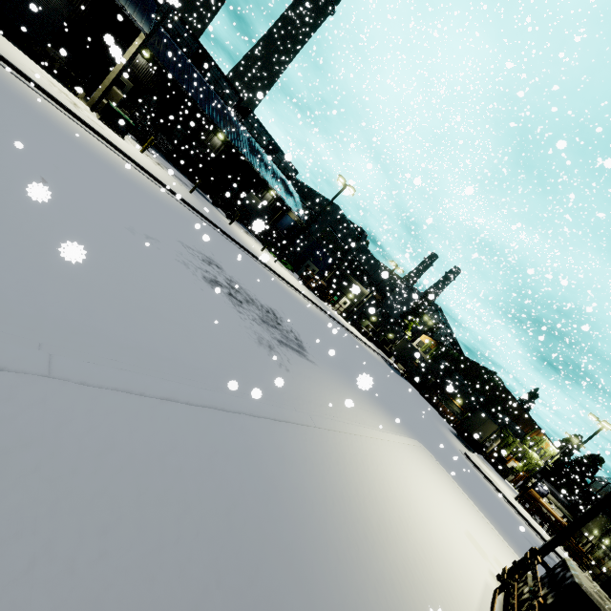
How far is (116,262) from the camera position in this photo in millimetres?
6258

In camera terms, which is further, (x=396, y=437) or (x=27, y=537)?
(x=396, y=437)

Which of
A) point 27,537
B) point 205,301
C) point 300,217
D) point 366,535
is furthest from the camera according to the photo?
point 300,217

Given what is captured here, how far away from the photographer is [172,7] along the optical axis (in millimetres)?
15969

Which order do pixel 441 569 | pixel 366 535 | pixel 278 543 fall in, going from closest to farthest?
pixel 278 543, pixel 366 535, pixel 441 569

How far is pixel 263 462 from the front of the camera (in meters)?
4.32

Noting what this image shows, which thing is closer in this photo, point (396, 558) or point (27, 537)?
point (27, 537)

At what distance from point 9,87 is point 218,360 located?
470 inches

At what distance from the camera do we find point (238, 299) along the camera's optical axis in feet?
35.9

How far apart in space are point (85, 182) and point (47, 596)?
31.2ft

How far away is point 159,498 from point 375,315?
43189 mm

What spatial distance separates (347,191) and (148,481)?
21.7 ft

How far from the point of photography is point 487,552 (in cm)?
901

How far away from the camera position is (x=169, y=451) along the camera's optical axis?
3266 mm

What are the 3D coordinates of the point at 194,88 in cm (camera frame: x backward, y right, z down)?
(-2756, -1003, -1960)

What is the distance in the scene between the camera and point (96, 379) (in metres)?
3.23

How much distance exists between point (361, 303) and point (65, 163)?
116 ft

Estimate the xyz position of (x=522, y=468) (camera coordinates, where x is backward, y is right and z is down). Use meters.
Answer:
(-41.34, 29.39, 22.03)

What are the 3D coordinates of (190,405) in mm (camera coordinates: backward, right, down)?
(-4082, -1537, 1333)

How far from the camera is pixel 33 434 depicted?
95.0 inches

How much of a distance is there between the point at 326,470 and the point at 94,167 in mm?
11527

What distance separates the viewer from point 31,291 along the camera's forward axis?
3910mm

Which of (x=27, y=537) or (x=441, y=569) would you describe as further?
(x=441, y=569)
